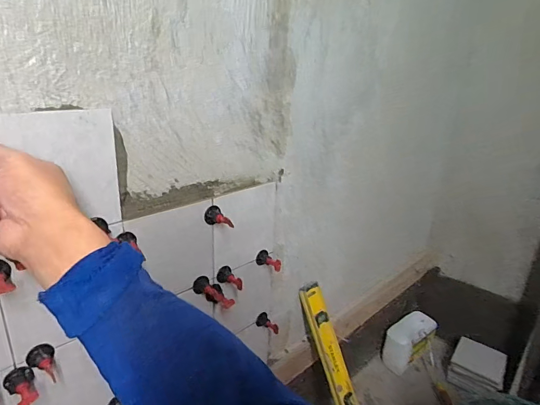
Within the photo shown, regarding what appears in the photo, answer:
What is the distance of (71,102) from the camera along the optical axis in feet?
1.46

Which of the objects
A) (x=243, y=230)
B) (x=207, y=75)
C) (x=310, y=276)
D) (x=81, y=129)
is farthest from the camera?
(x=310, y=276)

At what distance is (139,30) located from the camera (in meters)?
0.48

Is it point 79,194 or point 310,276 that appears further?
point 310,276

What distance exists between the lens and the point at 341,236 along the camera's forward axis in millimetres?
1160

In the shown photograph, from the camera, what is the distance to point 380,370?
142.8 centimetres

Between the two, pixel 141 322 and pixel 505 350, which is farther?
pixel 505 350

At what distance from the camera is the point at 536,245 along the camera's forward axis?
1057mm

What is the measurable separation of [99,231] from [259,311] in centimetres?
54.3

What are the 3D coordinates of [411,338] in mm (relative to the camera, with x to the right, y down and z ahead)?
(534, 514, 1441)

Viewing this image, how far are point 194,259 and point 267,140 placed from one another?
24.9cm

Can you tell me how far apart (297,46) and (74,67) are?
1.279 ft

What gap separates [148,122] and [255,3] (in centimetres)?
25.7

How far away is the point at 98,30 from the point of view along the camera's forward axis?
44.4cm

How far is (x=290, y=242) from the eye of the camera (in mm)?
845

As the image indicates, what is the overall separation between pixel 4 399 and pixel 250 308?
1.395 feet

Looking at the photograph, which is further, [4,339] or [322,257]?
[322,257]

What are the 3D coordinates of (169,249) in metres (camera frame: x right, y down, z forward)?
(-0.162, 0.075, 0.613)

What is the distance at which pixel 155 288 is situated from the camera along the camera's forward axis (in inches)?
12.98

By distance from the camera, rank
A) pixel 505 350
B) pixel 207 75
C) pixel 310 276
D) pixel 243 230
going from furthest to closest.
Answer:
pixel 505 350 → pixel 310 276 → pixel 243 230 → pixel 207 75

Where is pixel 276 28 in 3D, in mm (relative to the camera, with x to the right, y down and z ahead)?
(11, -291, 639)

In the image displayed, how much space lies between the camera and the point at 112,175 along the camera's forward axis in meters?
0.48

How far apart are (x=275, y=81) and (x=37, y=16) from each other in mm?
368
